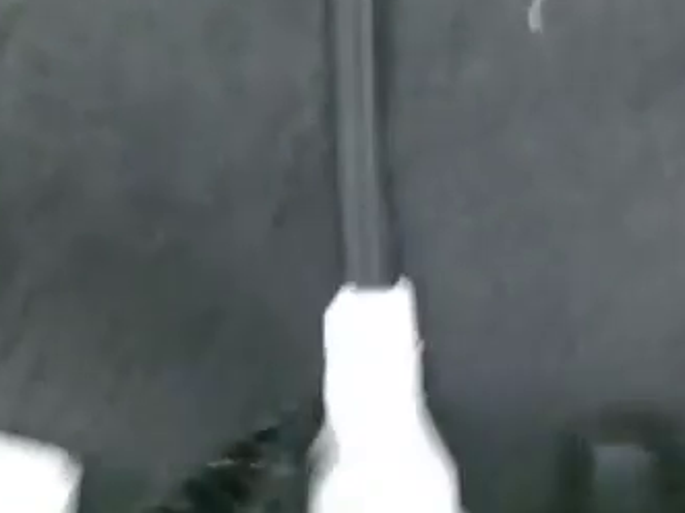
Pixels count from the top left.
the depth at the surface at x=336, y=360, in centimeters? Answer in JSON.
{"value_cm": 12}
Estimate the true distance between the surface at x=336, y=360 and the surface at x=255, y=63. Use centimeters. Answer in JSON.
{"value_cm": 4}
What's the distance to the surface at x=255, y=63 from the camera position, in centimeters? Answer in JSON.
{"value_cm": 11}
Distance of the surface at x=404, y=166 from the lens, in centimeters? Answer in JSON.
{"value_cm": 12}
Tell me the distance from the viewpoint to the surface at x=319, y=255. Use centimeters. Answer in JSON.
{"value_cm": 12}
